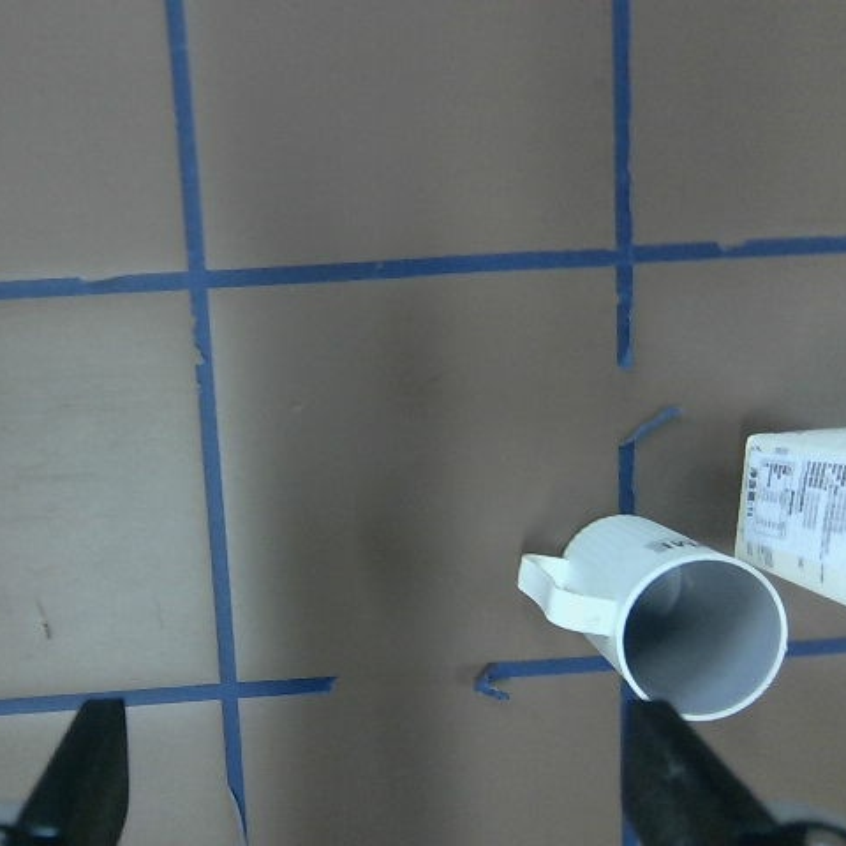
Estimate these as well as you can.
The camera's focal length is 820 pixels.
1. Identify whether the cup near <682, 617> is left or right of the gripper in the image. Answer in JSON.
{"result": "right"}
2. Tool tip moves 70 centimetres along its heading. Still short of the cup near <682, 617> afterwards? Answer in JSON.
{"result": false}
